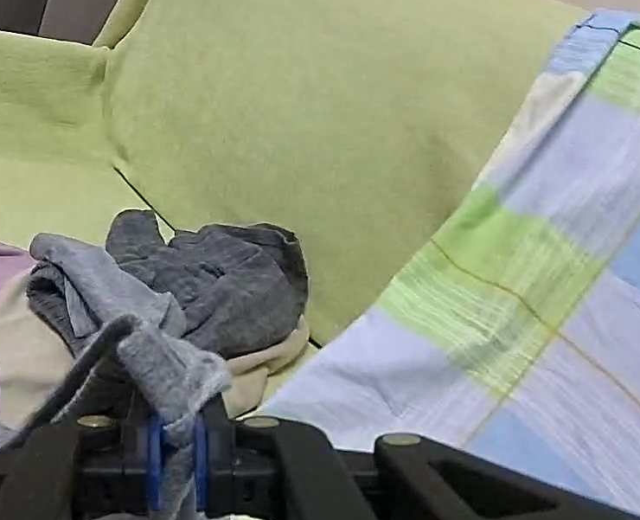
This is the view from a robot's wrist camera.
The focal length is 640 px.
- Determine whether the surface at <153, 88> is located at a distance greater than 60 centimeters from the camera. Write 1 for yes and 0 for no.
- 1
- Check whether the surface at <570, 129> lies at a greater depth than the green sofa located at <281, 94>. Write 1 for yes and 0 for no.
- 0
- Distance of the surface at <470, 42> from the lens? Give it in centimetres. Roughly is fine. Reply in plain English.
- It's about 70 centimeters away.
- Please tell me the depth of the surface at <305, 3> as seen from the camera. Give it in centimetres. Roughly is fine. Reply in plain English.
- 84 centimeters or so.
- Find the depth of the surface at <124, 31>. Give it in centimetres. Roughly is fine. Reply in plain English.
- I'd estimate 112 centimeters.
- in the picture how much farther away the surface at <164, 206> is than the surface at <622, 405>
Give it in centimetres. Roughly is fine. Reply in plain English.
- The surface at <164, 206> sits 46 centimeters further back.
